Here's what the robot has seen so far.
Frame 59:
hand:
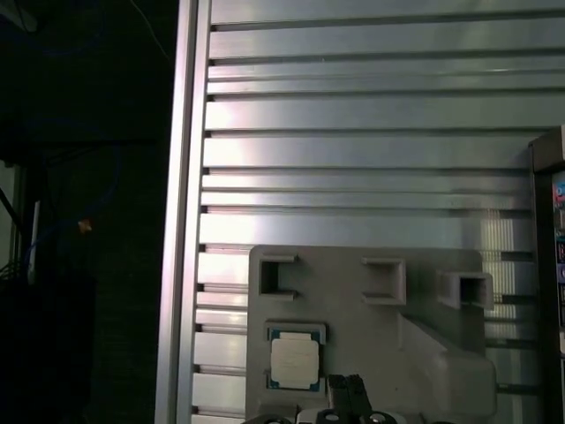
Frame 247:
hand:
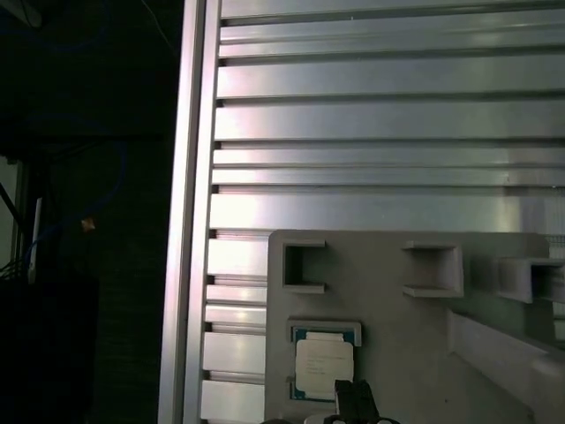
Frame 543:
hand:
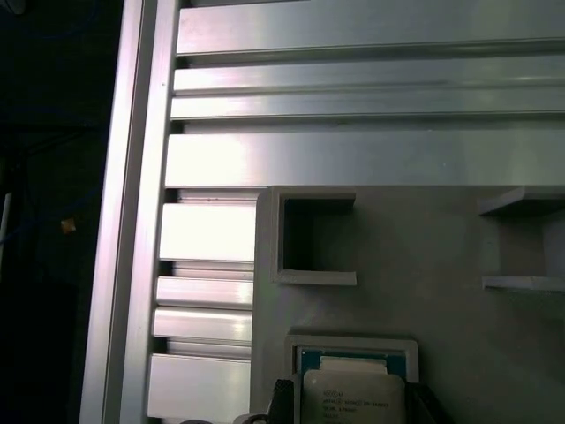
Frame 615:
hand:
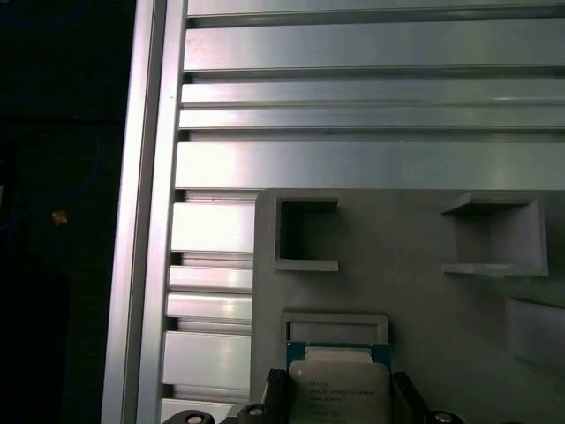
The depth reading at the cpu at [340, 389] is 0.124 m.
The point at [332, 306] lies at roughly 0.199 m from the camera.
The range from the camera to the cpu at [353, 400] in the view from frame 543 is 0.144 m.
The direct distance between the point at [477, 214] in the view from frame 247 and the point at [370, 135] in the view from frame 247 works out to 0.107 m.
